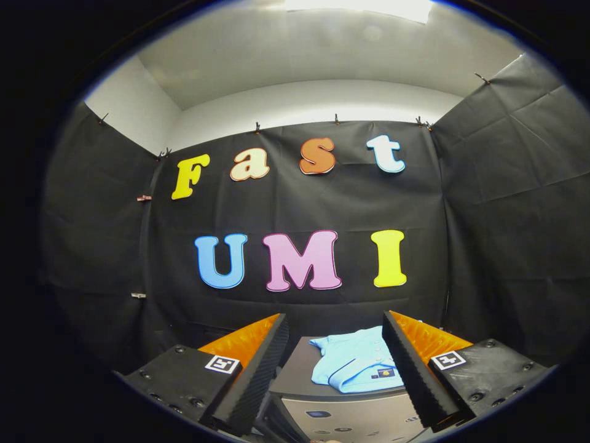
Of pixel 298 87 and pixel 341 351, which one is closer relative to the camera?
pixel 341 351

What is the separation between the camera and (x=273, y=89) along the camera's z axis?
89.22 inches

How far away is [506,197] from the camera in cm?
45.7

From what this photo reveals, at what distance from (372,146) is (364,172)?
8.67 inches

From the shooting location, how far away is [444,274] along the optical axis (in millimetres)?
777

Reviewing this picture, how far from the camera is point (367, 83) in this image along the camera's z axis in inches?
84.94

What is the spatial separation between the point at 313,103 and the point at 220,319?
2599 millimetres

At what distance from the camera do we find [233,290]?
92.4 cm

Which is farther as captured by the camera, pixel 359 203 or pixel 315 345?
pixel 359 203

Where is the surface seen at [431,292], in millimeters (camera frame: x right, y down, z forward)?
(659, 407, 767)

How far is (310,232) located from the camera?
955 mm

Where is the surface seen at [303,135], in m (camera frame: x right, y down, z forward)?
(0.028, -0.602, 1.136)

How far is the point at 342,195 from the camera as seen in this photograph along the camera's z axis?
985 mm

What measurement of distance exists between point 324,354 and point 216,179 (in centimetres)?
112.2

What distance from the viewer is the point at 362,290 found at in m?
0.837

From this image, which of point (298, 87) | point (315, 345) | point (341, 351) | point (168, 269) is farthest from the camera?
point (298, 87)

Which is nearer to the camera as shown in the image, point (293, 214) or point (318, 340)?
point (318, 340)

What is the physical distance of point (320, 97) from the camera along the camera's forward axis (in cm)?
212.0

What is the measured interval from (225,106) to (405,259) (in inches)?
114.91

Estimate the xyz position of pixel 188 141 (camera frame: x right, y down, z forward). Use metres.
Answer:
(-1.422, -1.151, 2.132)

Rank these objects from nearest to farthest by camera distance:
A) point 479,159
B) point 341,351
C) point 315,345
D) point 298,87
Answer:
point 341,351, point 315,345, point 479,159, point 298,87

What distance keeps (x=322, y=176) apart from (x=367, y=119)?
2.048 feet

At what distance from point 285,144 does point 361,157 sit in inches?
17.87
